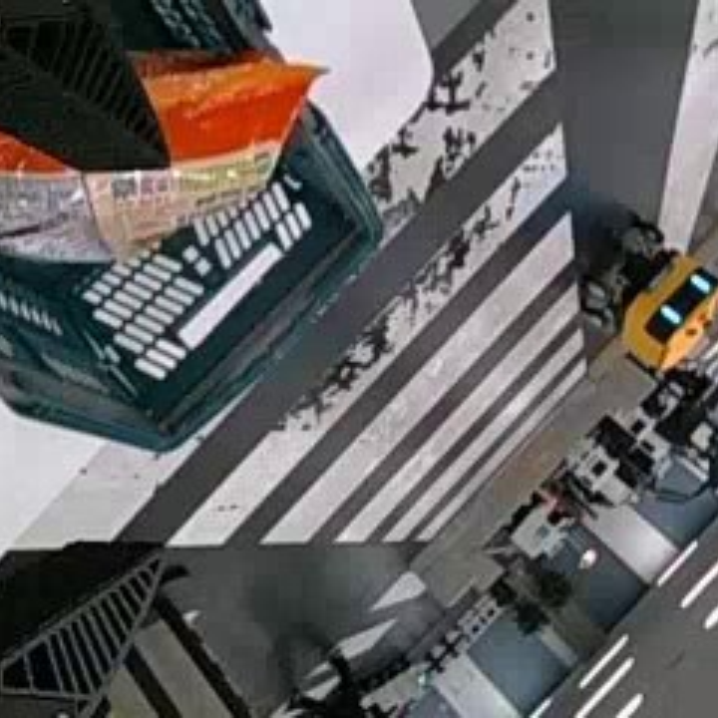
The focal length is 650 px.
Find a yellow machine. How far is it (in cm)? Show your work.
Location: (671, 309)
Endpoints: (640, 290), (699, 337)
Apparent size = sqrt((699 - 640)**2 + (337 - 290)**2) = 75 px
True size ~ 48.8 cm
Distance = focal length * true size / apparent size = 650 * 48.8 / 75 = 422.9 cm
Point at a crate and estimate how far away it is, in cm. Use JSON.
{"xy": [118, 351], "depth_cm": 43.4}
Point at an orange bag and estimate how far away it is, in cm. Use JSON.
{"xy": [52, 213], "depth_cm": 26.3}
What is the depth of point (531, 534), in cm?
895.6
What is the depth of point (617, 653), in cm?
1122.6
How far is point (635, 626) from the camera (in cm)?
1183.9
